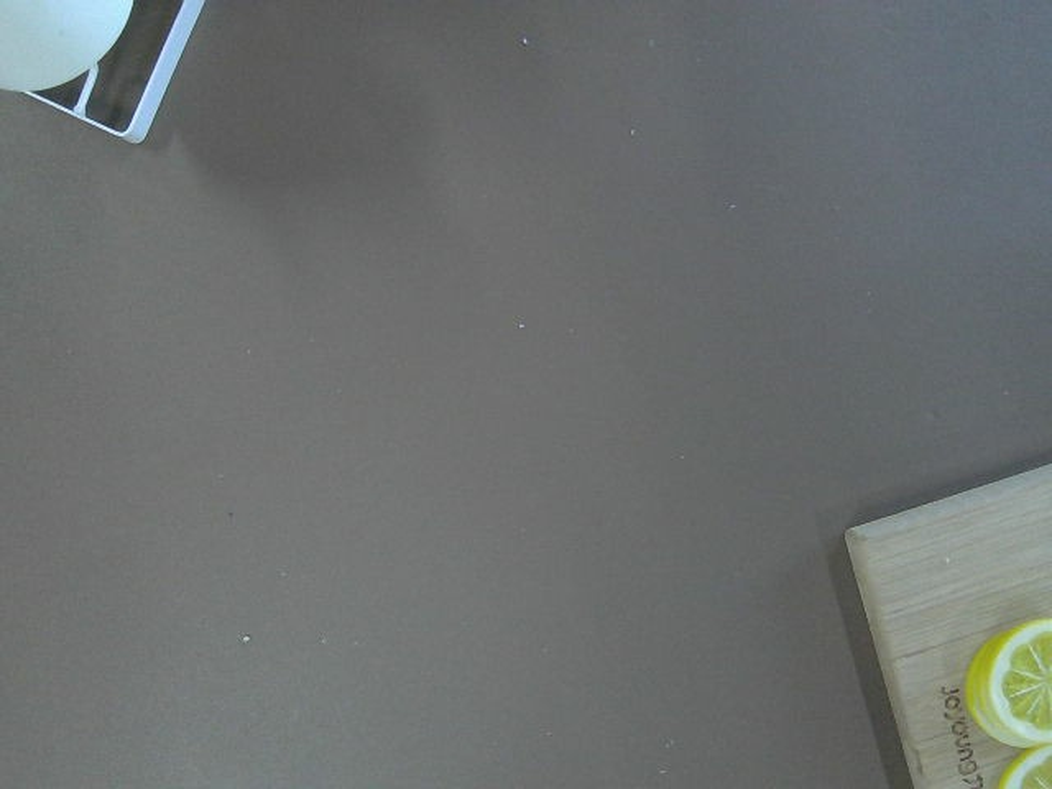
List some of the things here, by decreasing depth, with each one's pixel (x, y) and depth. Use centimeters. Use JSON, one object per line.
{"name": "wooden cutting board", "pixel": [937, 579], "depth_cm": 37.4}
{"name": "yellow lemon slice", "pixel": [1008, 684], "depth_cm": 36.4}
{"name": "white dish rack", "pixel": [122, 94], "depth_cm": 34.9}

